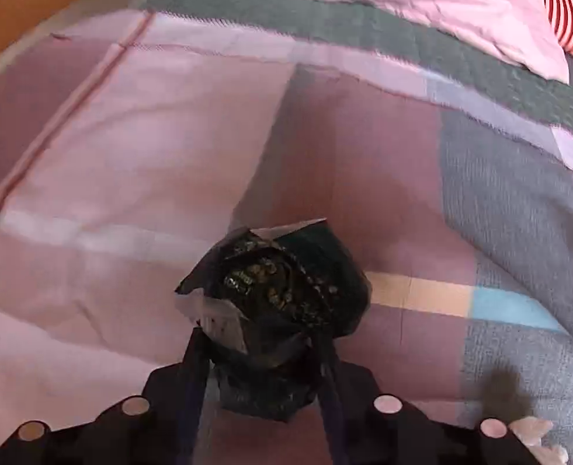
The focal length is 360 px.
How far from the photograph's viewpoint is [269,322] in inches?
4.07

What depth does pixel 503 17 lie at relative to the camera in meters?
0.322

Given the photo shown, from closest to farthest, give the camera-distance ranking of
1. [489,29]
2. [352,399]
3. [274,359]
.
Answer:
[352,399] < [274,359] < [489,29]

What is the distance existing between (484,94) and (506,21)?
6.27 inches

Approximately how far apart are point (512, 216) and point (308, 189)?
0.447ft

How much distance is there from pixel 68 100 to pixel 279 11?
9.09 inches

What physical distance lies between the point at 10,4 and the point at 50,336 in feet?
1.054

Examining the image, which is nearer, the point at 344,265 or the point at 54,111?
the point at 344,265

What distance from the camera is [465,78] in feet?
0.972

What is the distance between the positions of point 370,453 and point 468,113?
0.273 m

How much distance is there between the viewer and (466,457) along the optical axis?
0.063 meters

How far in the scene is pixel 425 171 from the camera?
0.209 metres

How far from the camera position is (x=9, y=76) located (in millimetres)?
212

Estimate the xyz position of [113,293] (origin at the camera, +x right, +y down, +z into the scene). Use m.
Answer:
(-0.077, 0.027, 0.146)

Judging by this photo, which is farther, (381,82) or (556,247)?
(381,82)

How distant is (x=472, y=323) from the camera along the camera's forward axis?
0.157 metres

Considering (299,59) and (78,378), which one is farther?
(299,59)

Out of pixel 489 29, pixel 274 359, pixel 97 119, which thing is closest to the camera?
pixel 274 359

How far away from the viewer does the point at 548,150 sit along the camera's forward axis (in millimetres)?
253

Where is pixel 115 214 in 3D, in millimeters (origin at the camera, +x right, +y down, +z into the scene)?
(-87, -10, 169)

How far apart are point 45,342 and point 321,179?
16.2 cm

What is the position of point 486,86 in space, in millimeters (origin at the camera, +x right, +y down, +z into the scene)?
(199, -145, 296)

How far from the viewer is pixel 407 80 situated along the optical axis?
270 mm
